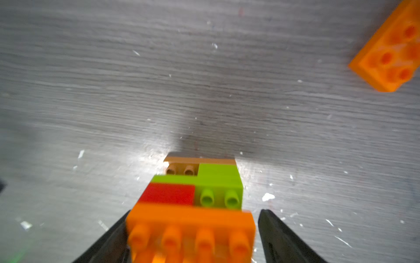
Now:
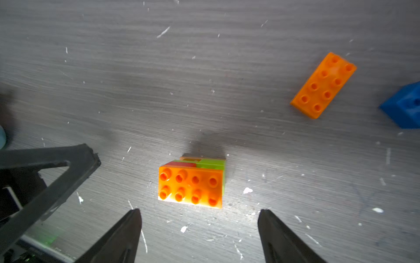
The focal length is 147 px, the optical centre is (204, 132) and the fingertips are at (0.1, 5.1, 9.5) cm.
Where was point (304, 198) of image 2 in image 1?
[341, 199]
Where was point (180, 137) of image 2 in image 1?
[163, 131]
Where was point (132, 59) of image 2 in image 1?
out of view
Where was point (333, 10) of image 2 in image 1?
out of view
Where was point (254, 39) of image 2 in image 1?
out of view
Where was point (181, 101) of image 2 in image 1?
[157, 68]
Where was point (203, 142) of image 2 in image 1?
[202, 136]
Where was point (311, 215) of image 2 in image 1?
[346, 218]
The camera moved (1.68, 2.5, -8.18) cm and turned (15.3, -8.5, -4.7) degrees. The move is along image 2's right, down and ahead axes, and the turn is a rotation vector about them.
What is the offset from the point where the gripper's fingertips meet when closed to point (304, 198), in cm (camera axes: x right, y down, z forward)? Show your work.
Same point in image 1: (341, 199)
Lens distortion: small
With the camera's turn undone = (341, 199) rotated by (-15.3, 8.5, 4.7) degrees = (419, 295)
Disparity in x = 419 - 304 = 115 px
Pixels from centre = 419 - 204 = 215 px
Depth = (focal length · move right - pixels from centre · move ahead) / disparity = (147 · 1.68 - 215 · (-8.18)) / 115 = (246.96 - (-1758.7)) / 115 = 2005.66 / 115 = 17.4 cm
Right of the camera ≈ 11.8 cm
Down from the camera ≈ 7.3 cm
From the fingertips = (right, down, depth) - fingertips = (11.8, 7.3, 17.4) - (0.1, 5.1, 9.5) = (11.7, 2.2, 7.9) cm
Between the fingers? no
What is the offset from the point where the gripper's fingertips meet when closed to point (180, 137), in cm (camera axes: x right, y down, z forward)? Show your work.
Same point in image 1: (163, 131)
Lens distortion: small
With the camera's turn undone = (163, 131) rotated by (-15.3, 8.5, 4.7) degrees = (184, 168)
Disparity in y = 168 - 137 = 31 px
Pixels from centre = 168 - 132 = 36 px
Depth = (focal length · move down - pixels from centre · move ahead) / disparity = (147 · 2.5 - 36 · (-8.18)) / 31 = (367.5 - (-294.48)) / 31 = 661.98 / 31 = 21.4 cm
Right of the camera = (x - centre x) · depth / focal length = (180 - 204) · 21.4 / 147 = -3.5 cm
Down from the camera = (y - centre y) · depth / focal length = (137 - 132) · 21.4 / 147 = 0.7 cm
From the fingertips = (right, down, depth) - fingertips = (-3.5, 0.7, 21.4) - (0.1, 5.1, 9.5) = (-3.6, -4.4, 11.9) cm
Between the fingers? no
